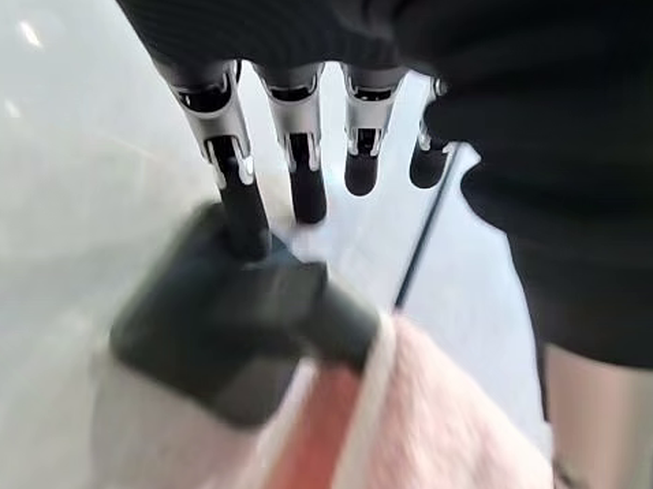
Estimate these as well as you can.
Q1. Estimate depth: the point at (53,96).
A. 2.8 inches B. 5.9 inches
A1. B.

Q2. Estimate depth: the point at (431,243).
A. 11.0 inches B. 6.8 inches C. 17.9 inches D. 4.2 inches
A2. A.

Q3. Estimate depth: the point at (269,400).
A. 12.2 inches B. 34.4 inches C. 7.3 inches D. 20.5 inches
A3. C.

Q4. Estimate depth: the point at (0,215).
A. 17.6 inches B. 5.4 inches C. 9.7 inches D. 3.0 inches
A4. B.

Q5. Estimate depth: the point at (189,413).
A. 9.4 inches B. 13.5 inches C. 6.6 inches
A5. C.

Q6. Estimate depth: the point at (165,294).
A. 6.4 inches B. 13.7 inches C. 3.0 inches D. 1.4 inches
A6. A.

